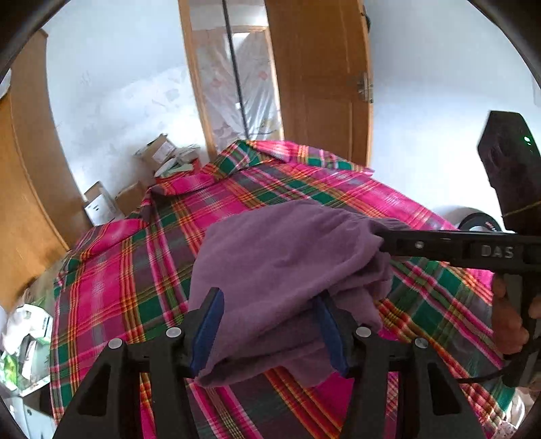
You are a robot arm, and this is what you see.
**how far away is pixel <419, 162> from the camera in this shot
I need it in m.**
Around 1.04 m.

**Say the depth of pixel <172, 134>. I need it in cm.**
Looks like 113 cm.

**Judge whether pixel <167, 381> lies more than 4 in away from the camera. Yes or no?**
no

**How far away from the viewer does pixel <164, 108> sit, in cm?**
Around 101 cm.

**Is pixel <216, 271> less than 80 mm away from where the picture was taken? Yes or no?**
no

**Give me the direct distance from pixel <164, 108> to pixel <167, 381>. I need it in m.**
roughly 1.43 m

